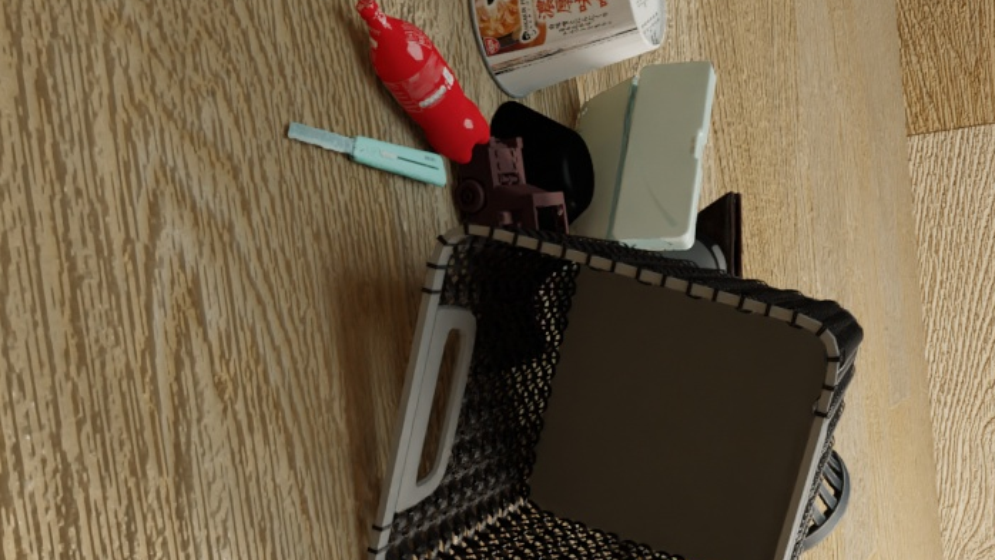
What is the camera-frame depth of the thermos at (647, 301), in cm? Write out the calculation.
Edge pixels: (577, 283), (746, 282)
Actual size across the line of sight ≈ 15.5 cm
Size in the image = √((746 − 577)² + (283 − 282)²) = 169 px
Focal length ≈ 1310 px
Depth = focal length × actual size ÷ size in the image = 1310 × 15.5 ÷ 169 = 120.1 cm
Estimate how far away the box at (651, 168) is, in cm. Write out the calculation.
Edge pixels: (646, 66), (645, 250)
Actual size across the line of sight ≈ 15.5 cm
Size in the image = √((646 − 645)² + (250 − 66)²) = 184 px
Depth = focal length × actual size ÷ size in the image = 1310 × 15.5 ÷ 184 = 110.4 cm
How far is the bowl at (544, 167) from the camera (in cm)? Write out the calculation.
Edge pixels: (498, 107), (593, 197)
Actual size across the line of sight ≈ 10.5 cm
Size in the image = √((593 − 498)² + (197 − 107)²) = 131 px
Depth = focal length × actual size ÷ size in the image = 1310 × 10.5 ÷ 131 = 105.0 cm
